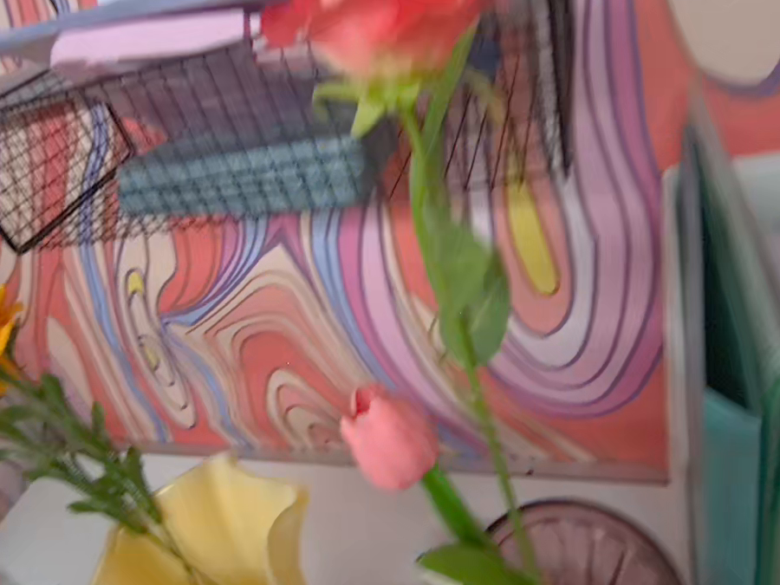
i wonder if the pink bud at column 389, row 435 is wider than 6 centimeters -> No
